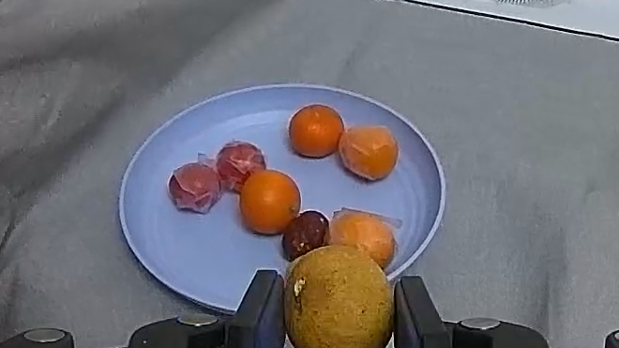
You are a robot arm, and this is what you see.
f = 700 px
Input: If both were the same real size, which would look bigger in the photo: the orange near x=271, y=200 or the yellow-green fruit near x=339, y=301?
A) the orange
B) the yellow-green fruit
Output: B
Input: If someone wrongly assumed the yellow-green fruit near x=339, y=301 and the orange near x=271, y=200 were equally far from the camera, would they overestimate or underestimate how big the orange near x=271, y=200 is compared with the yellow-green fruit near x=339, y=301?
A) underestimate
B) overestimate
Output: A
